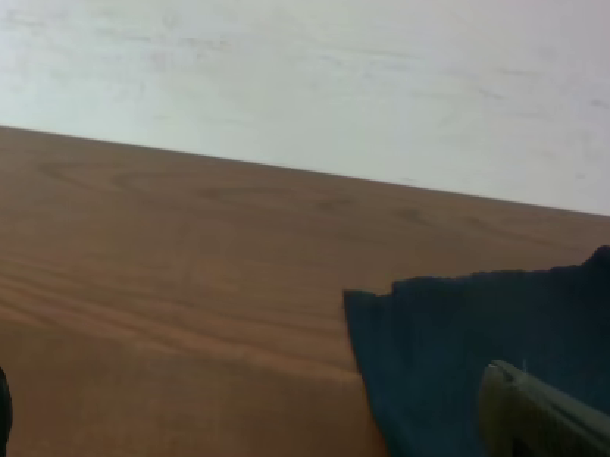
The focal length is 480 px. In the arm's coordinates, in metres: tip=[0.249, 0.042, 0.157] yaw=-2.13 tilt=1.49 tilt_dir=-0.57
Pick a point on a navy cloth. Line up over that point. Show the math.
Navy cloth: pixel (604, 328)
Where the gripper would land: below the image
Error right in the image ≈ 0.280 m
Error up in the image ≈ 0.210 m
Image right, in the arm's axes = (cos(yaw), sin(yaw)) = (cos(-2.13), sin(-2.13)) = (-0.531, -0.848)
Image up, in the arm's axes = (-sin(yaw), cos(yaw)) = (0.848, -0.531)
Move = error right * image right + error up * image up = 0.280 * (-0.531, -0.848) + 0.210 * (0.848, -0.531) = (0.029, -0.349) m
Target = tip + move = (0.249, 0.042) + (0.029, -0.349) = (0.278, -0.307) m
Distance to move = sqrt(0.029^2 + (-0.349)^2) = 0.350 m
Lined up to begin with (within 0.02 m)? 0.350 >= 0.02, so no
